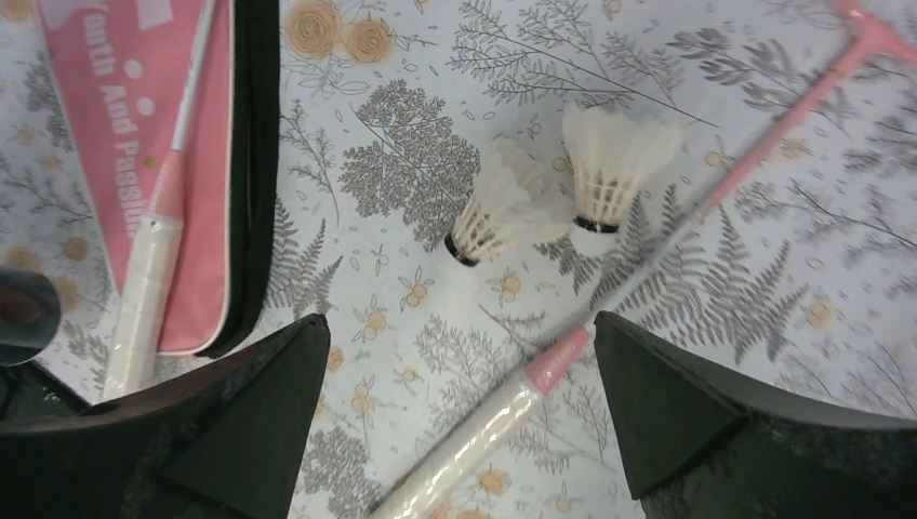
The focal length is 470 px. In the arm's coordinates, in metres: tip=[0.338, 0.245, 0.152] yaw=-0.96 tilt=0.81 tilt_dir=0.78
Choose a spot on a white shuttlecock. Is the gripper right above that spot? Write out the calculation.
White shuttlecock: pixel (517, 213)
Going straight down, the gripper lands at: (507, 275)
Error right in the picture: about 0.009 m
Error up in the picture: about 0.039 m
Picture right, in the arm's axes = (cos(yaw), sin(yaw)) = (cos(-0.96), sin(-0.96)) = (0.574, -0.819)
Picture up, in the arm's axes = (-sin(yaw), cos(yaw)) = (0.819, 0.574)
Move = error right * picture right + error up * picture up = 0.009 * (0.574, -0.819) + 0.039 * (0.819, 0.574) = (0.037, 0.015) m
New position = tip + move = (0.338, 0.245) + (0.037, 0.015) = (0.375, 0.260) m
Length of the move = sqrt(0.037^2 + 0.015^2) = 0.040 m
Lined up (within 0.02 m)? 0.040 >= 0.02, so no
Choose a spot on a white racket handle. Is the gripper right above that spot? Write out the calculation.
White racket handle: pixel (157, 238)
Going straight down, the gripper lands at: (507, 275)
Error right in the picture: about -0.223 m
Error up in the picture: about 0.027 m
Picture right, in the arm's axes = (cos(yaw), sin(yaw)) = (cos(-0.96), sin(-0.96)) = (0.574, -0.819)
Picture up, in the arm's axes = (-sin(yaw), cos(yaw)) = (0.819, 0.574)
Move = error right * picture right + error up * picture up = -0.223 * (0.574, -0.819) + 0.027 * (0.819, 0.574) = (-0.106, 0.198) m
New position = tip + move = (0.338, 0.245) + (-0.106, 0.198) = (0.232, 0.443) m
Length of the move = sqrt((-0.106)^2 + 0.198^2) = 0.225 m
Lined up (within 0.02 m)? 0.225 >= 0.02, so no
